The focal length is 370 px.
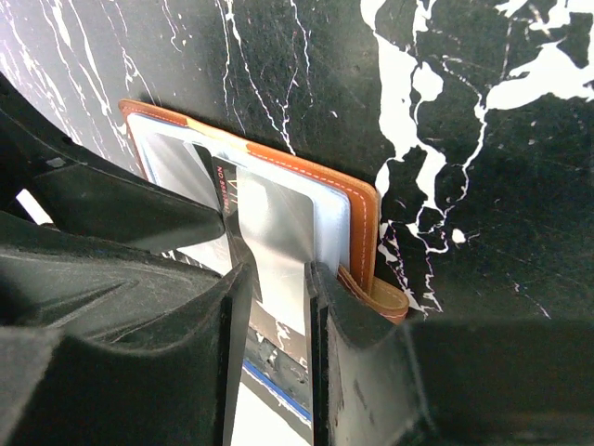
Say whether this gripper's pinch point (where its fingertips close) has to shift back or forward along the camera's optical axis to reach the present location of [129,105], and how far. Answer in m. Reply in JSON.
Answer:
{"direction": "forward", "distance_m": 0.045}

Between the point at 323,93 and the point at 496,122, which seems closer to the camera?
the point at 496,122

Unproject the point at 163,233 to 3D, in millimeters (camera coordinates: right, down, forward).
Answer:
(-67, 4, 183)

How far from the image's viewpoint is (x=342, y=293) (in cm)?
10.5

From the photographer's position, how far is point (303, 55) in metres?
0.108

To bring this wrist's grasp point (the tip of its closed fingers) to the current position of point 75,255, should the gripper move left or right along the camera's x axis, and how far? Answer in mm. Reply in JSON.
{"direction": "left", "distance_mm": 69}

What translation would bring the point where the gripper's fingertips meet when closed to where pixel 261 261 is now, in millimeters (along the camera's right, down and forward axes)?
(-10, 0, 30)

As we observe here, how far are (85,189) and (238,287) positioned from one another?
0.101m

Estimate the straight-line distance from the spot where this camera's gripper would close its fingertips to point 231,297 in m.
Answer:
0.051

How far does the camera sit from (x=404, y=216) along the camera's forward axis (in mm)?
113

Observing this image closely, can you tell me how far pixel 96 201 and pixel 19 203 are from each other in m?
0.032

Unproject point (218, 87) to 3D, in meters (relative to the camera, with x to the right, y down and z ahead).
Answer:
(-0.031, -0.054, 0.142)

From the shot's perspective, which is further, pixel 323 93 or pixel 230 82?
pixel 230 82

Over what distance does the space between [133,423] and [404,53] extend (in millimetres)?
91

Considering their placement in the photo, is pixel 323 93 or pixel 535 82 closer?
pixel 535 82

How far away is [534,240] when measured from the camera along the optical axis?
8.9 cm

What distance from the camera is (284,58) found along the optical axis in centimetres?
11.3

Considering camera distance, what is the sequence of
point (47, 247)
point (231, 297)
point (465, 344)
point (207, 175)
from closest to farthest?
point (465, 344) < point (231, 297) < point (47, 247) < point (207, 175)

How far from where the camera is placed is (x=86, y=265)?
0.129 m

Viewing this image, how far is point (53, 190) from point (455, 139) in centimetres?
16.5

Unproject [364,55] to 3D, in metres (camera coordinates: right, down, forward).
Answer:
(0.017, -0.044, 0.094)

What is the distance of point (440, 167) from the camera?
0.317 feet

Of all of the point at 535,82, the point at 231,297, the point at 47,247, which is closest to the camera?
the point at 535,82

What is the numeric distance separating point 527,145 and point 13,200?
0.621 ft

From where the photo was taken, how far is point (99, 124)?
0.830 feet

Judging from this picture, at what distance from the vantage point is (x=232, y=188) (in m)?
0.160

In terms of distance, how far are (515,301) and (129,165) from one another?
24.6cm
